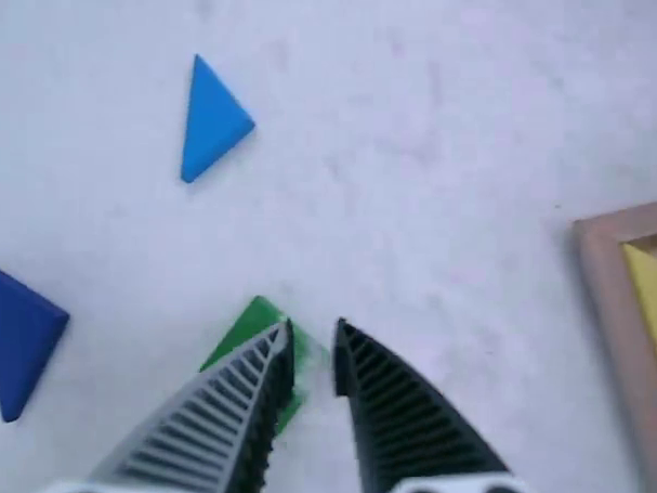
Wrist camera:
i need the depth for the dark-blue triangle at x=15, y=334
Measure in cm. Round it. 19
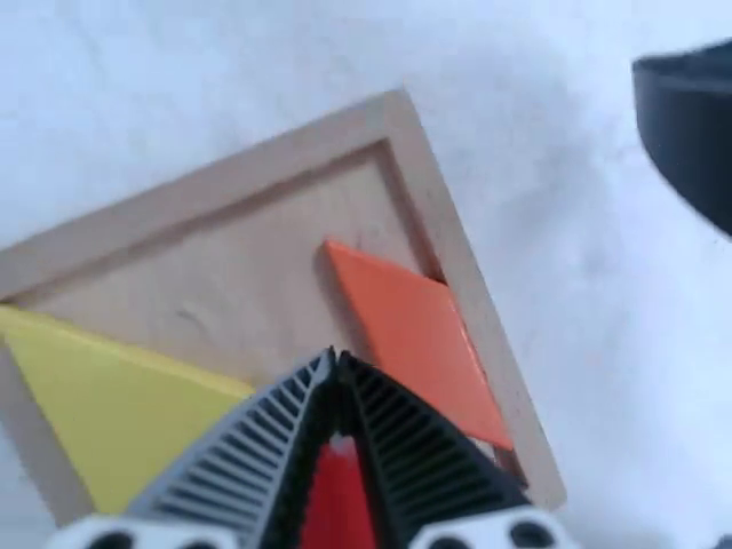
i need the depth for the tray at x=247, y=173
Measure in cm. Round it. 13
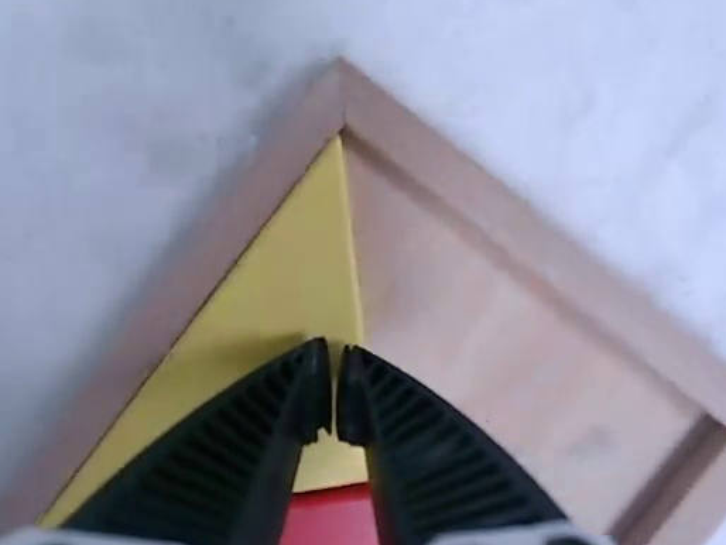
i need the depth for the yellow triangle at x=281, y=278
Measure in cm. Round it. 13
